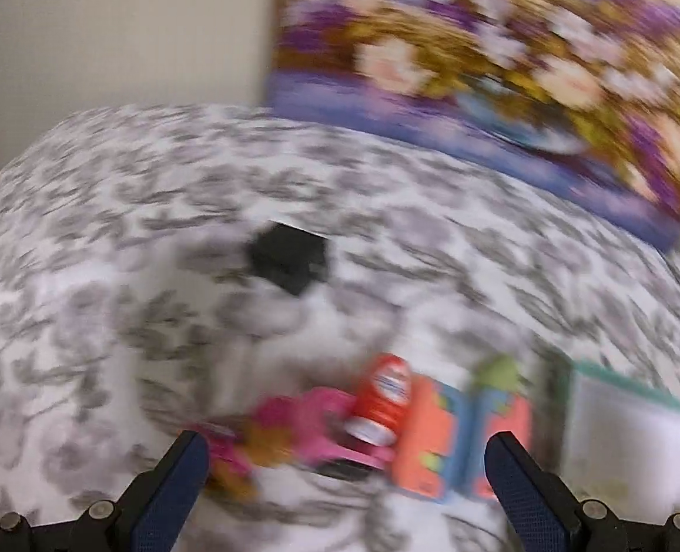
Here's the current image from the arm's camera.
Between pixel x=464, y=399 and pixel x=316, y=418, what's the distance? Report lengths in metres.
0.098
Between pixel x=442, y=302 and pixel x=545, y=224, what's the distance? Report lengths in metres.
0.186
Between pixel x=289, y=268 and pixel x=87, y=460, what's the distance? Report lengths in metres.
0.193
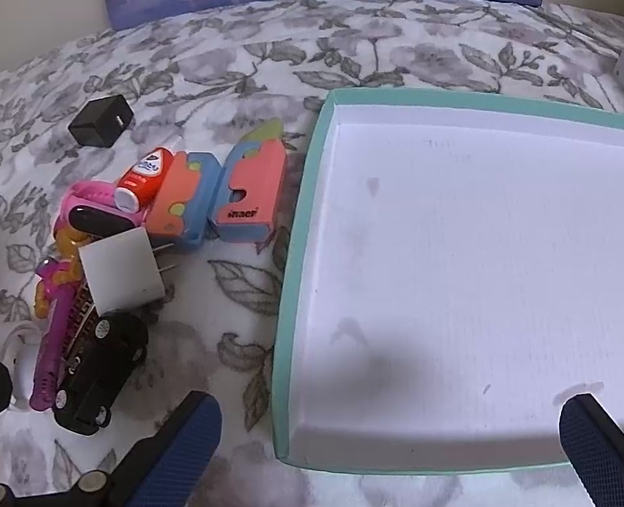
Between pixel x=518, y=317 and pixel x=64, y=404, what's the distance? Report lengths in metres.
0.239
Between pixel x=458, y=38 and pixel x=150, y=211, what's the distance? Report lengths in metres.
0.313
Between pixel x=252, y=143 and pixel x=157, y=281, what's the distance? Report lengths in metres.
0.111
